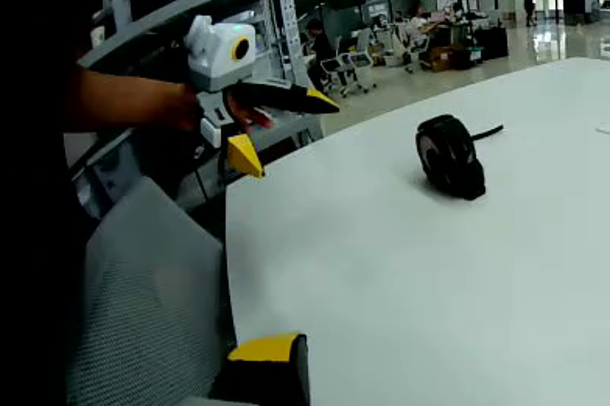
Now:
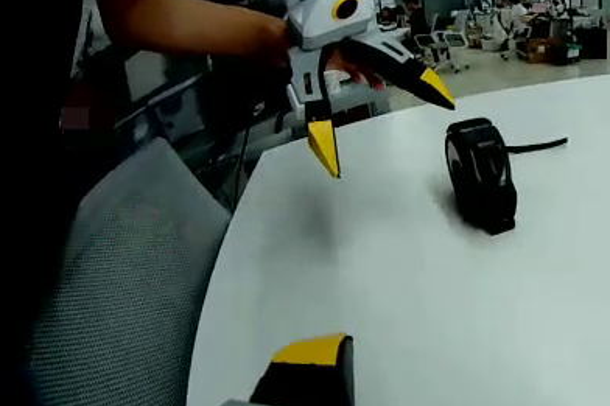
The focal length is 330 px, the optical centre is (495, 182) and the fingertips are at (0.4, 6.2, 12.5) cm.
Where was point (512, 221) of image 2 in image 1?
[484, 188]
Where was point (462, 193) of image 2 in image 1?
[438, 175]
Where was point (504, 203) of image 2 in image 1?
[474, 175]
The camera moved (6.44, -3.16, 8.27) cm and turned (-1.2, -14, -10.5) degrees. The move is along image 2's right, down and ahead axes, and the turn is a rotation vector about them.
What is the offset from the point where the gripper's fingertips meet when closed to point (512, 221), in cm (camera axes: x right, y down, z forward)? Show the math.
In image 1: (484, 188)
Lens distortion: small
Corrected for the turn = (484, 188) rotated by (1.2, 14, 10.5) degrees = (565, 187)
Shift in x = 565 − 512 = 53 px
Pixels from centre = 565 − 495 = 70 px
Depth = (focal length × move right − pixels from centre × move ahead) ÷ shift = (330 × 6.44 − 70 × 8.27) ÷ 53 = (2125.2 − 578.9) ÷ 53 = 1546.3 ÷ 53 = 29.2 cm
Right of the camera = (x − centre x) × depth ÷ focal length = (512 − 495) × 29.2 ÷ 330 = 1.5 cm
Down from the camera = (y − centre y) × depth ÷ focal length = (221 − 182) × 29.2 ÷ 330 = 3.5 cm
From the fingertips = (right, down, depth) − fingertips = (1.5, 3.5, 29.2) − (0.4, 6.2, 12.5) = (1.1, -2.7, 16.7) cm
Between the fingers? no
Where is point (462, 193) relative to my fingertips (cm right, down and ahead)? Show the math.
In image 1: (438, 175)
Lens distortion: small
Corrected for the turn = (438, 175) rotated by (1.2, 14, 10.5) degrees = (522, 165)
Shift in x = 522 − 462 = 60 px
Pixels from centre = 522 − 495 = 27 px
Depth = (focal length × move right − pixels from centre × move ahead) ÷ shift = (330 × 6.44 − 27 × 8.27) ÷ 60 = (2125.2 − 223.29) ÷ 60 = 1901.91 ÷ 60 = 31.7 cm
Right of the camera = (x − centre x) × depth ÷ focal length = (462 − 495) × 31.7 ÷ 330 = -3.2 cm
Down from the camera = (y − centre y) × depth ÷ focal length = (193 − 182) × 31.7 ÷ 330 = 1.1 cm
From the fingertips = (right, down, depth) − fingertips = (-3.2, 1.1, 31.7) − (0.4, 6.2, 12.5) = (-3.6, -5.1, 19.2) cm
Between the fingers? no
